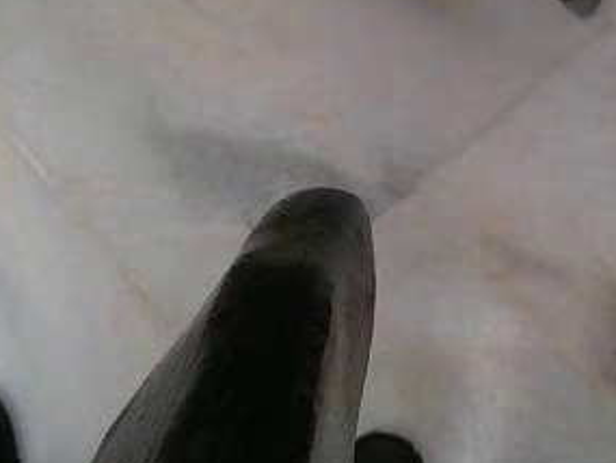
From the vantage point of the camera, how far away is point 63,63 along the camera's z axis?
2.454 feet

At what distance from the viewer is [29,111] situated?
745 millimetres

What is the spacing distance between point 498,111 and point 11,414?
44.8 centimetres

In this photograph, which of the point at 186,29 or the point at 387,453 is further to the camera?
the point at 186,29

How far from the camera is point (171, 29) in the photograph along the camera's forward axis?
2.425 ft

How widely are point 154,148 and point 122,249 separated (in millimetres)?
86

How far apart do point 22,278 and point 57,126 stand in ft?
0.414

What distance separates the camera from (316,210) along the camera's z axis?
3.70 inches

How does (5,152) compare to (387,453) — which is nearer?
(387,453)

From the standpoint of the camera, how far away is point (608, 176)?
672 mm

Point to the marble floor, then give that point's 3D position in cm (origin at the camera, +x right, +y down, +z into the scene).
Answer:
(349, 76), at (3.4, -12.8, 71.1)

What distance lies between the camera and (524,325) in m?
0.665

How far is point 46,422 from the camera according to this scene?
70.2 centimetres

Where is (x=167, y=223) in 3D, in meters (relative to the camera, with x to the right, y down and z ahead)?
(-0.111, -0.007, 0.713)

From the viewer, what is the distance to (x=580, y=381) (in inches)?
25.73

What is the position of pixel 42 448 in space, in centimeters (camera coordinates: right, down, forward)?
(-20.0, 16.3, 70.0)

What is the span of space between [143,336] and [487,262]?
27.4 cm
